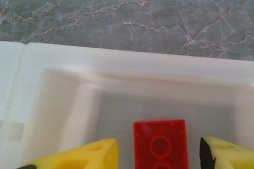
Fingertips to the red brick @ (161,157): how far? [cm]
1.0
